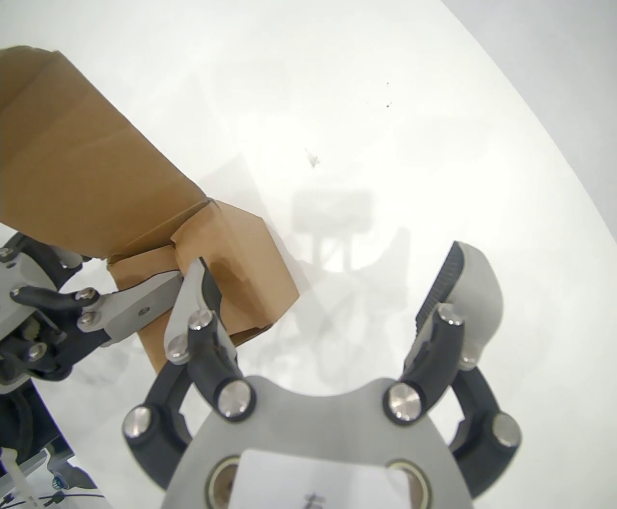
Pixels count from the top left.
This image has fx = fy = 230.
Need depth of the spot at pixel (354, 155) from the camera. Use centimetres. About 19.5 centimeters
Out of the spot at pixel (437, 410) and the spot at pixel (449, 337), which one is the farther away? The spot at pixel (437, 410)
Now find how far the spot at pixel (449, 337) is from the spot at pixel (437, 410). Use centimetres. About 16.8 centimeters
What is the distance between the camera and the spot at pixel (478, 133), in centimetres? About 18.7 centimeters
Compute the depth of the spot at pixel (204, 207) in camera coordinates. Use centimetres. About 12.9 centimeters
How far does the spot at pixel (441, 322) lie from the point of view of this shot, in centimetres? About 7.4 centimeters
